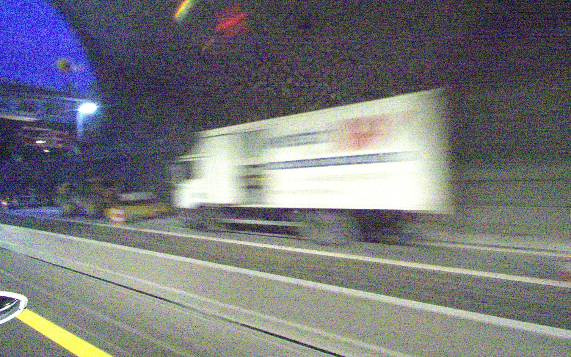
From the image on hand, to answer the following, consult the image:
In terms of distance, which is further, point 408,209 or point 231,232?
point 231,232

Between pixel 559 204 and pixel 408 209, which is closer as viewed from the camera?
pixel 408 209

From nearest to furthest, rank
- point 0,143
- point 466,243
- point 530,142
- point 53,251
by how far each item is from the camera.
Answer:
point 53,251 < point 466,243 < point 530,142 < point 0,143

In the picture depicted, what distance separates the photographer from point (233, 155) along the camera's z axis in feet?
26.9

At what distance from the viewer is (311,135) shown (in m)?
6.92

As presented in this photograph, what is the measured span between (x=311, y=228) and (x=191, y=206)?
4.46 meters

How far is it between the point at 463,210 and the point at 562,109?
321 cm

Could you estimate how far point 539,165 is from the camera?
7547mm

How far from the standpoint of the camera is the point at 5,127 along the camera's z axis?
32.7 meters

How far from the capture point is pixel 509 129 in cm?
780

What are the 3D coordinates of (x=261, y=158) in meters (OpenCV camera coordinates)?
(-0.64, -0.64, 7.77)

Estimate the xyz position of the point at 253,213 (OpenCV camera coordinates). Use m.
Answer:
(-1.00, 0.88, 9.11)

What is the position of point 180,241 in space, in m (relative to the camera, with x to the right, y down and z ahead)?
(-2.80, 1.47, 7.78)

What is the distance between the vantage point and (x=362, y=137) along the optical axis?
627 centimetres

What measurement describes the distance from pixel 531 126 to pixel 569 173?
141cm

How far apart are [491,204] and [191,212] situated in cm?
890

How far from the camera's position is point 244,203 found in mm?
8188

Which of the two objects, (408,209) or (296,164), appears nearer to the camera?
(408,209)

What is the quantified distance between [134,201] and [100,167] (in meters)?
4.35

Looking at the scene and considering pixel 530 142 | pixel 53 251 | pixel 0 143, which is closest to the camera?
pixel 53 251

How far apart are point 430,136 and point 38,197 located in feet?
86.0

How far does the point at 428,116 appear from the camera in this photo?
6.10 m

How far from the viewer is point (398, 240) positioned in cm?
776
